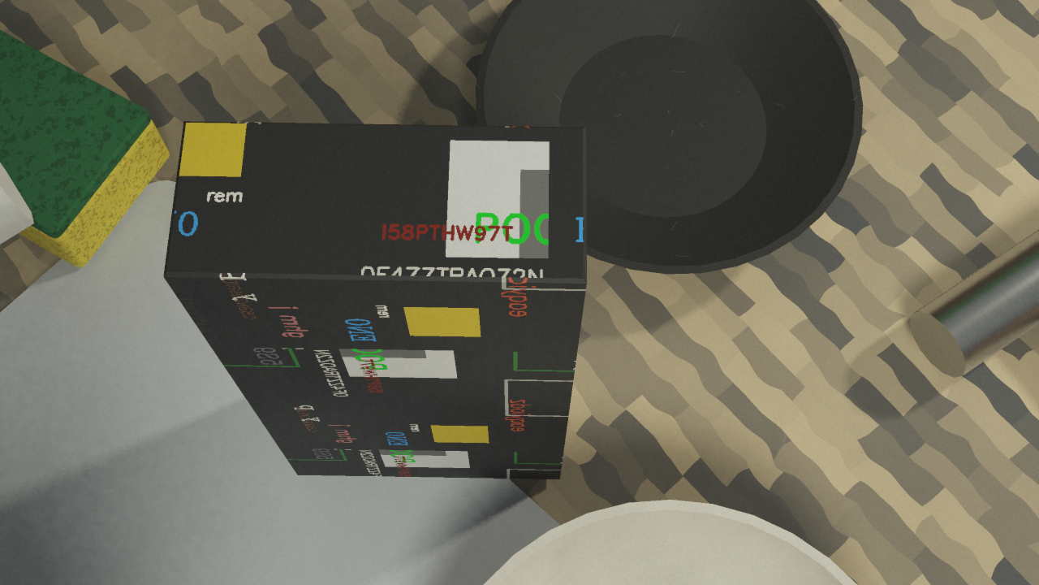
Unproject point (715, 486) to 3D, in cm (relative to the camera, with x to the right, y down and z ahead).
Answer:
(6.7, 6.6, 43.2)

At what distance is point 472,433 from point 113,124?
0.176 meters

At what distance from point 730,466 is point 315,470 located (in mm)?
141

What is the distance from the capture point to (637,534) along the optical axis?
1.268ft

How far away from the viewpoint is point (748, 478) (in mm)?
433

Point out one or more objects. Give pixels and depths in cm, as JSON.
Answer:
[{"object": "box", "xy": [390, 288], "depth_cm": 27.0}]

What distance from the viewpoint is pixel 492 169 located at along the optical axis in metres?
0.275

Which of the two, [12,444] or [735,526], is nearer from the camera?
[735,526]

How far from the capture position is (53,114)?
444 mm

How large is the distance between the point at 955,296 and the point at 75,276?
311mm

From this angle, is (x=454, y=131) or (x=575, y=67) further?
(x=575, y=67)

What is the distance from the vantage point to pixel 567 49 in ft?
1.597

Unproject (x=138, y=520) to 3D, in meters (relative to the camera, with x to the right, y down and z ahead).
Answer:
(-0.128, 0.076, 0.424)

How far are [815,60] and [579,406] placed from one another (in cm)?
15.9

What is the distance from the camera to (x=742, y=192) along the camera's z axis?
468 millimetres

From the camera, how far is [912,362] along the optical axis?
44.9 centimetres

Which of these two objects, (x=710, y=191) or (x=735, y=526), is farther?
(x=710, y=191)

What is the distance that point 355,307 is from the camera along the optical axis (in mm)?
281
